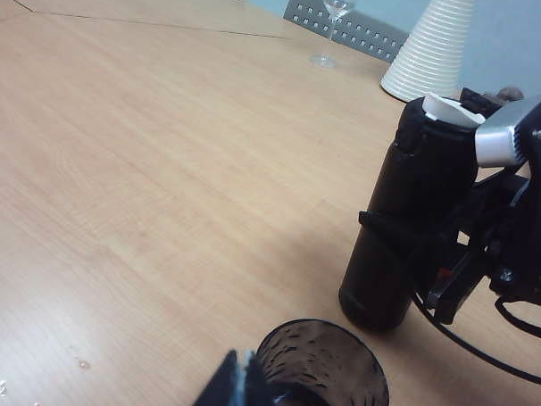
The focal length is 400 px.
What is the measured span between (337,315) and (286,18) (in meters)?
1.132

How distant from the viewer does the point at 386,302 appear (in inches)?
13.49

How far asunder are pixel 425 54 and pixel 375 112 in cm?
18.0

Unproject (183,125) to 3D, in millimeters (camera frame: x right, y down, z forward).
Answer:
(-130, -116, 606)

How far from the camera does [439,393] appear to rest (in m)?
0.333

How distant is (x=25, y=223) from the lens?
0.393 metres

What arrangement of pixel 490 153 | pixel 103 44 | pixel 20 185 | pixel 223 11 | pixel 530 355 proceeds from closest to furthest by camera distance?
pixel 490 153 < pixel 530 355 < pixel 20 185 < pixel 103 44 < pixel 223 11

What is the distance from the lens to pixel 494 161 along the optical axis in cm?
22.8

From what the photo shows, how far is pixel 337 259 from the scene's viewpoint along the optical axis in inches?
17.28

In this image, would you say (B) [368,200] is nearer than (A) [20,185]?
No

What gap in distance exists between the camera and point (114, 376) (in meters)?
0.295

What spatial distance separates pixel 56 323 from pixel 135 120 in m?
0.344

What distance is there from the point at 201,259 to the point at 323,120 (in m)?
0.412

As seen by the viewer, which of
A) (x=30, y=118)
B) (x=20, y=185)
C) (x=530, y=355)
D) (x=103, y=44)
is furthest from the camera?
(x=103, y=44)

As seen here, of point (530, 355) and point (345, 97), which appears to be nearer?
point (530, 355)

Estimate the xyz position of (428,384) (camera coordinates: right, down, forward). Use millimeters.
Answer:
(132, 152, 338)

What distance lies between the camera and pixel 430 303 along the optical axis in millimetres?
259

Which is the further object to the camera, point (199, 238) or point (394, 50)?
point (394, 50)

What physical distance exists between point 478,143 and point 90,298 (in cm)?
31.3

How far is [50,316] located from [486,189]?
0.333 meters

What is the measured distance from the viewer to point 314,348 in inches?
10.27

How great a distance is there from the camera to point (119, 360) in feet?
1.000

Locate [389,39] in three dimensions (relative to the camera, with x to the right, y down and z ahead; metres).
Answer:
(0.346, -0.475, 1.174)
